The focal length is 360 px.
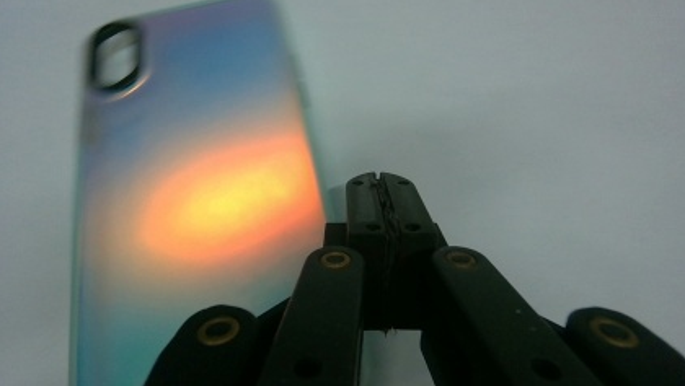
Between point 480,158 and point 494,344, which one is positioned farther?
point 480,158

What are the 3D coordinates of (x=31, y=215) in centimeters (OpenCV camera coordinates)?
(-11.7, 0.9, 13.3)

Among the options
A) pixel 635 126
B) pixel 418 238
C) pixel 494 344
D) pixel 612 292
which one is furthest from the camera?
pixel 635 126

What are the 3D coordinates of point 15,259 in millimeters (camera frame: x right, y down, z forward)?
(-117, 24, 127)

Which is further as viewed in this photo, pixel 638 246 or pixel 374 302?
pixel 638 246

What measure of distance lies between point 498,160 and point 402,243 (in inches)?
3.26

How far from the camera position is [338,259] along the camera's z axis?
0.076 m

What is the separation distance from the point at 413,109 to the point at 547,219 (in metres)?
0.068

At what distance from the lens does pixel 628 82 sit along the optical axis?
0.155 m

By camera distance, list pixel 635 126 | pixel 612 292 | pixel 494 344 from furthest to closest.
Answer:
pixel 635 126
pixel 612 292
pixel 494 344

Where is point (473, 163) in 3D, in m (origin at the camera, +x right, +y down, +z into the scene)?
(0.053, -0.012, 0.142)

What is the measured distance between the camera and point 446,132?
0.146m

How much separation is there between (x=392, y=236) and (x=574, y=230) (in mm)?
91

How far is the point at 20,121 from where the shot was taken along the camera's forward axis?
0.482 feet

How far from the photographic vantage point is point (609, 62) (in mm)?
159

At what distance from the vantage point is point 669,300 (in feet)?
0.405

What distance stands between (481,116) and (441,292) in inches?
4.08

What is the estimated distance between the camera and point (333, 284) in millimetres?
67

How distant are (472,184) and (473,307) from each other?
0.086m

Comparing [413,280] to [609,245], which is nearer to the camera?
[413,280]

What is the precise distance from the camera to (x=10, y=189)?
13.6 centimetres

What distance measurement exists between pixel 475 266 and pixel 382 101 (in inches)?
3.80

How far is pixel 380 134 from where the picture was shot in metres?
0.146
